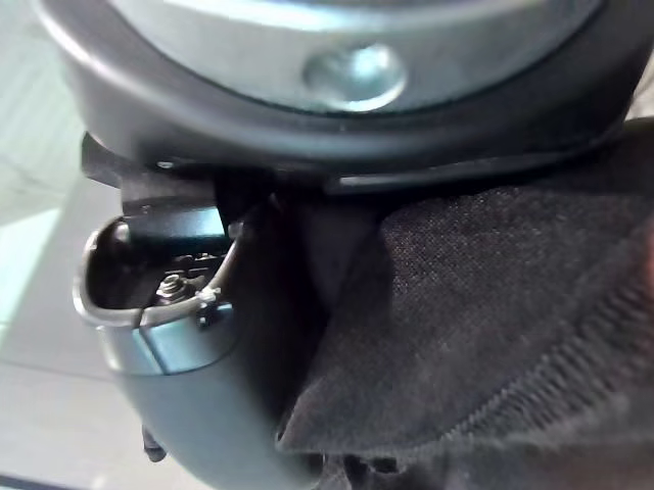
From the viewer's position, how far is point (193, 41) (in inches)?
2.44

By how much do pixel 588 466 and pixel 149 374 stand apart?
0.301ft

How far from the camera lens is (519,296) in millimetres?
70

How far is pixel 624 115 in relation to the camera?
0.072m

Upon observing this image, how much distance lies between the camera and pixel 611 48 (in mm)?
61

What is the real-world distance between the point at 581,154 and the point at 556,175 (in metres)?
0.011

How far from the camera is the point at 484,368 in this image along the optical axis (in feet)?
0.222

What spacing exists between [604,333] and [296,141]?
7.1cm

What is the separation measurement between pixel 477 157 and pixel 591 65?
0.033 meters

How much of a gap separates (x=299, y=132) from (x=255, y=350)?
45mm

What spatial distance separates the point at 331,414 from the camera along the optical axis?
0.243ft

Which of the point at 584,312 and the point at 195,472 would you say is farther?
the point at 195,472

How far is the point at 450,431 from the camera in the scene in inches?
2.69

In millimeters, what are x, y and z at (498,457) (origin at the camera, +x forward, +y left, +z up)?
(68, -37, -47)

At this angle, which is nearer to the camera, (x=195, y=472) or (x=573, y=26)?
(x=573, y=26)

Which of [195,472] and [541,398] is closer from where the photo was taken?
[541,398]

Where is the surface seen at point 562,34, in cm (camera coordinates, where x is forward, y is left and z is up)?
(6.0, -4.6, 4.3)

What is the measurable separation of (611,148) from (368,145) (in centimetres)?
6.1

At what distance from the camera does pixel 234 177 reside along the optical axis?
0.215ft

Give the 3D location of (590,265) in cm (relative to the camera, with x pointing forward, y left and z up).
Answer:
(6.4, -5.4, -0.4)

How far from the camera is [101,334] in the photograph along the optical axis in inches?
2.81
